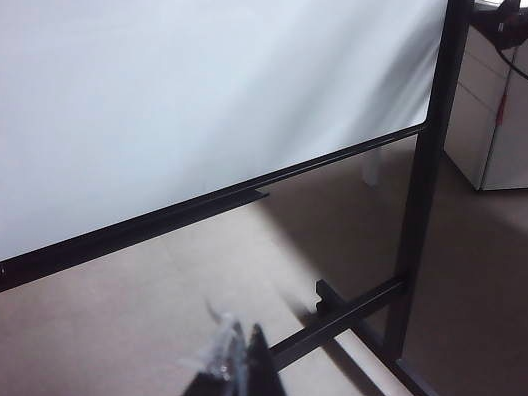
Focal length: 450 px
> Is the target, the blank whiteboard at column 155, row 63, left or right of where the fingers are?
Should be left.
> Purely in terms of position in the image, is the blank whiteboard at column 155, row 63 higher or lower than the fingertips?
The blank whiteboard at column 155, row 63 is higher in the image.
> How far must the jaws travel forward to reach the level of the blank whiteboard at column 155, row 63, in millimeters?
Approx. 353 millimeters.
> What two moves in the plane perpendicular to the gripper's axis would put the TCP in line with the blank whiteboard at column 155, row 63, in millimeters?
It's 118 millimeters to the left and 48 millimeters down.
